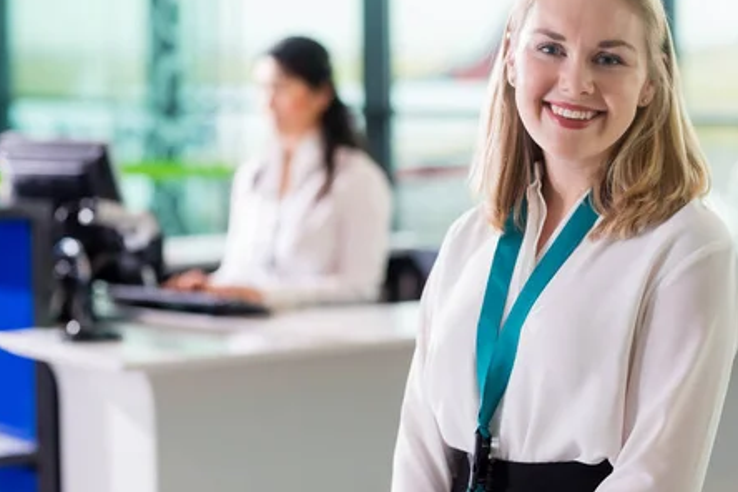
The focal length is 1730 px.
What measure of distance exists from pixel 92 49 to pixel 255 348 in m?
5.78

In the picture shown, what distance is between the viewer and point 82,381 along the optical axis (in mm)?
3802

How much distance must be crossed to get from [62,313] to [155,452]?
0.46m

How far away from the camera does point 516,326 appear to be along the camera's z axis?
7.23 ft

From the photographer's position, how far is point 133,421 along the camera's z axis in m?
3.66

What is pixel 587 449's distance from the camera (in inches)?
85.5

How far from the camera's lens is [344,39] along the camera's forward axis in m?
8.91

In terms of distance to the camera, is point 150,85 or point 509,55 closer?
point 509,55

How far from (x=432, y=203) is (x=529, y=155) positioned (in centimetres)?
647

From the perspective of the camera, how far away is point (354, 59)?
8.89 metres

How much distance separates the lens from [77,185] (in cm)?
448

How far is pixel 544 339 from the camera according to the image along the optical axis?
218 centimetres

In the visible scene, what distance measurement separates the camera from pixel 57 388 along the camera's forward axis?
391 cm

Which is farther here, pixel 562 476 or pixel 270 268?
pixel 270 268

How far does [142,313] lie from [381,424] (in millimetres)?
745

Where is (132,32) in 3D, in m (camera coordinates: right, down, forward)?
(-1.26, -1.13, 9.19)

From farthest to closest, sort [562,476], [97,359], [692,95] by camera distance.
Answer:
[692,95] > [97,359] > [562,476]

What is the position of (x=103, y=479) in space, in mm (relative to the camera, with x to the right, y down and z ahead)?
(-570, 502, 3746)

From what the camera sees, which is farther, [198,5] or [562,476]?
[198,5]

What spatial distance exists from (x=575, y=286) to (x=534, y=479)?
0.25 meters

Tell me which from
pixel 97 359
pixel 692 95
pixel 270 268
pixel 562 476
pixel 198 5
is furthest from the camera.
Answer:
pixel 198 5

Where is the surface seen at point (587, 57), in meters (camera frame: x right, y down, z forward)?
(0.28, -0.24, 2.20)

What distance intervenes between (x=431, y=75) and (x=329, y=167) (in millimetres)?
3581
